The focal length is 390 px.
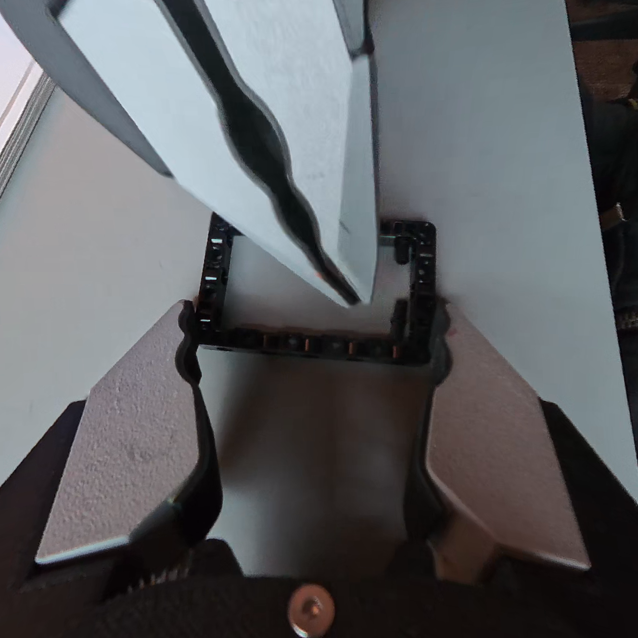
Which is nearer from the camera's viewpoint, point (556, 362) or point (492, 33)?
point (556, 362)

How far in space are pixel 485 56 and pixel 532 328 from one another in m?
0.13

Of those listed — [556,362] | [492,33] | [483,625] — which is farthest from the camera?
[492,33]

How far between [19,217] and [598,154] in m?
0.31

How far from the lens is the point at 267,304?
15.2 centimetres

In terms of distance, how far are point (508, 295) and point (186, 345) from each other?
0.397 ft

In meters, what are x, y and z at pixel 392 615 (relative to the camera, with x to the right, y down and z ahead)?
(0.009, 0.038, 0.047)

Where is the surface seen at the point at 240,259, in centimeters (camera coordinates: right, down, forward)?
(-3.2, -2.3, 15.8)

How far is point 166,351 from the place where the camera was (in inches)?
4.05

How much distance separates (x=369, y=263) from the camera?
0.11m

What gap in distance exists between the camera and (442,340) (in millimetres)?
109

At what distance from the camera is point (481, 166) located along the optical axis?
0.556ft

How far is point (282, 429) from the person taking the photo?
13.9 cm

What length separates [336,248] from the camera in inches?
4.17

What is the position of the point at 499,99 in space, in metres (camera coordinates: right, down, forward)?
(0.080, -0.096, 0.179)

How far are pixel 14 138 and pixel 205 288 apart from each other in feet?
0.37

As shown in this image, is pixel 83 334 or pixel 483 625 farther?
pixel 83 334

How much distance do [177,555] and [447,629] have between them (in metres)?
0.05

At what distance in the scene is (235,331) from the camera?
14.3cm

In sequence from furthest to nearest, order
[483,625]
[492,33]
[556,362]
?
[492,33] → [556,362] → [483,625]

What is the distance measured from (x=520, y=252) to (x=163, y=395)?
14.3 centimetres

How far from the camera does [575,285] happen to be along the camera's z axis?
15.4 cm
